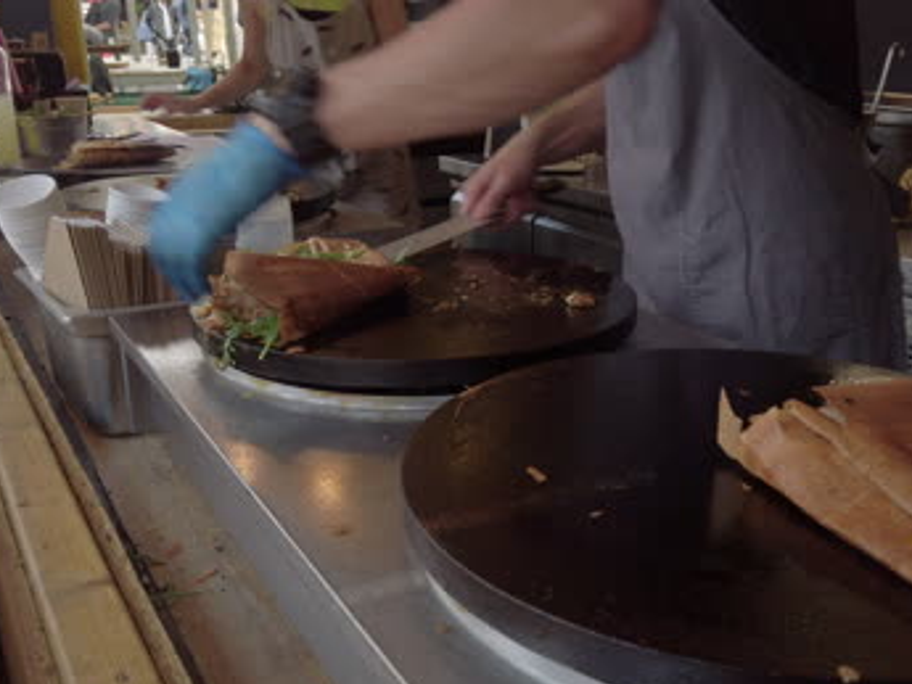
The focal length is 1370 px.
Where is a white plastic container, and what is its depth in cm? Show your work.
Location: (27, 215)
Endpoints: (25, 178), (35, 275)
Apparent size = √((35 − 25)² + (275 − 178)²) = 98 px
Physical size ≈ 10.6 cm
Distance = focal length × physical size / apparent size = 1370 × 10.6 / 98 = 148.2 cm
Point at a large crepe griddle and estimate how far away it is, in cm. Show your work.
Location: (456, 326)
Endpoints: (212, 352), (630, 294)
Apparent size = √((630 − 212)² + (352 − 294)²) = 422 px
Physical size ≈ 37.5 cm
Distance = focal length × physical size / apparent size = 1370 × 37.5 / 422 = 121.7 cm
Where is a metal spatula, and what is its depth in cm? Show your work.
Location: (429, 239)
Endpoints: (384, 254), (479, 223)
Apparent size = √((479 − 384)² + (254 − 223)²) = 100 px
Physical size ≈ 10.6 cm
Distance = focal length × physical size / apparent size = 1370 × 10.6 / 100 = 145.2 cm
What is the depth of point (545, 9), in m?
0.94
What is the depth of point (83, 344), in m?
1.34
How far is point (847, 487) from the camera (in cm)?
89.4
